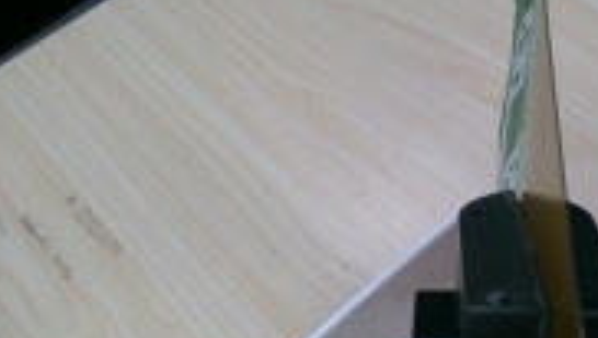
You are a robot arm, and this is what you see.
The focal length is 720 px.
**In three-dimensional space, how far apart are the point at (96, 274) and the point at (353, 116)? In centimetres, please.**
roughly 15.4 cm

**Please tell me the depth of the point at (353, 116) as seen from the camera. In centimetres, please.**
Close to 40.0 cm.

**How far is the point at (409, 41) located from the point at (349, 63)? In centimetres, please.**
That's roughly 3.8 cm.

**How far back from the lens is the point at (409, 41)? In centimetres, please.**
Somewhere near 42.2 cm.

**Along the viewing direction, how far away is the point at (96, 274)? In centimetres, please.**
Roughly 38.2 cm.

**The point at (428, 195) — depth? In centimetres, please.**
The point at (428, 195) sits about 36.2 cm away.

